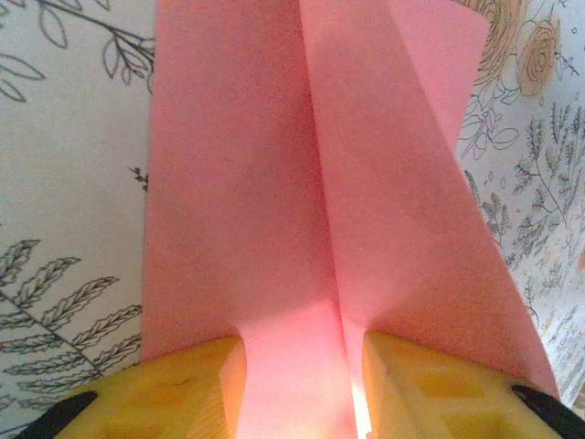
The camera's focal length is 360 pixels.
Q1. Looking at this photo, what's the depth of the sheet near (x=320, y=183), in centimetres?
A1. 9.1 cm

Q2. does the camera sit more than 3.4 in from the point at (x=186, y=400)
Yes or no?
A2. No

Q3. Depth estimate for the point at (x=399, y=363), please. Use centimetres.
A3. 7.2 cm

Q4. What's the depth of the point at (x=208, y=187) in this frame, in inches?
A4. 2.9 in

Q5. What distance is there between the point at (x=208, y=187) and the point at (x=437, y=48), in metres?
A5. 0.076 m

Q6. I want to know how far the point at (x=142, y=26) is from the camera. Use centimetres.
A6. 5.7 cm

